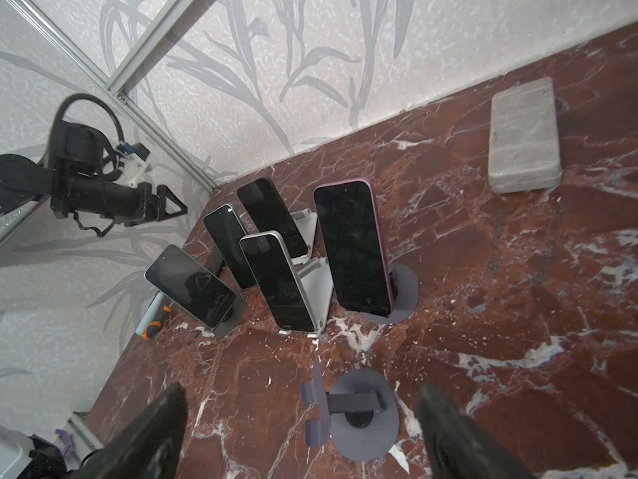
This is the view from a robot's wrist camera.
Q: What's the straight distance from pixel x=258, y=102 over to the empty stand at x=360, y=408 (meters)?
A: 0.677 m.
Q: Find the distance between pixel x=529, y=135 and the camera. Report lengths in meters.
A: 0.352 m.
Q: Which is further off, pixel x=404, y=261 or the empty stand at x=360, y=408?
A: Pixel x=404, y=261.
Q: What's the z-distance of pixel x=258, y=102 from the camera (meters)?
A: 0.693 m.
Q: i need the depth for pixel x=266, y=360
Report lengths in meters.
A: 0.411 m.
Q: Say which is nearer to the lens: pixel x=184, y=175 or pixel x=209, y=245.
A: Pixel x=209, y=245.
